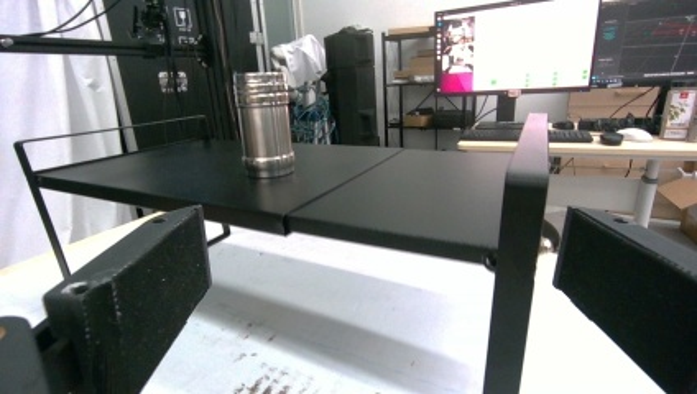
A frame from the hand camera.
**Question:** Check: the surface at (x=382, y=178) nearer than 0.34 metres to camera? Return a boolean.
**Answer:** True

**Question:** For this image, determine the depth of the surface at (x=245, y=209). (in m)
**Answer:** 0.2

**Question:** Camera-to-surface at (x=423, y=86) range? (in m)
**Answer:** 3.1

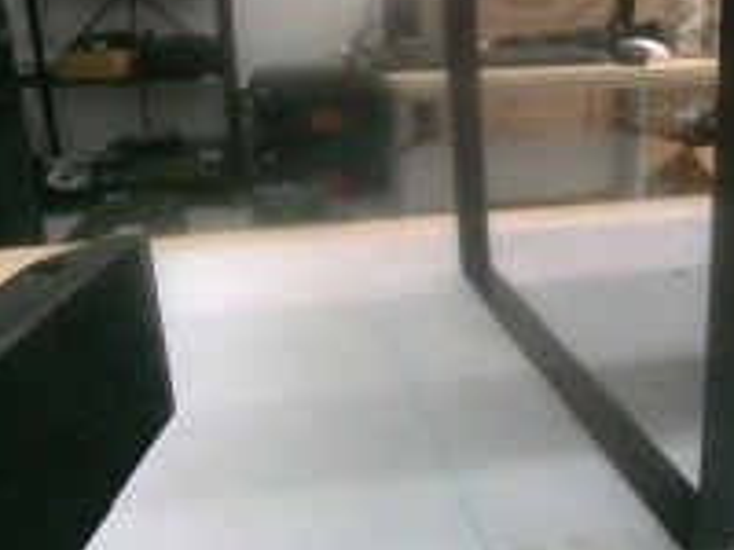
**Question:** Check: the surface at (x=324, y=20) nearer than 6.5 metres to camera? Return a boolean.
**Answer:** True

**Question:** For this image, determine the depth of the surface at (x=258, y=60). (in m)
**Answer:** 3.1

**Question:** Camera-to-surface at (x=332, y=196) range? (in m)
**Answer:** 1.7

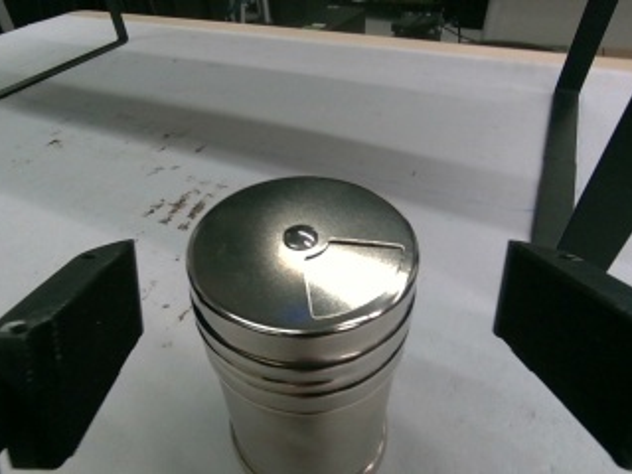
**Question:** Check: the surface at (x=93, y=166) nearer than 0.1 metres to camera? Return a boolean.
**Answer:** False

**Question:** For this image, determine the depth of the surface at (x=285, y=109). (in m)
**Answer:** 0.3

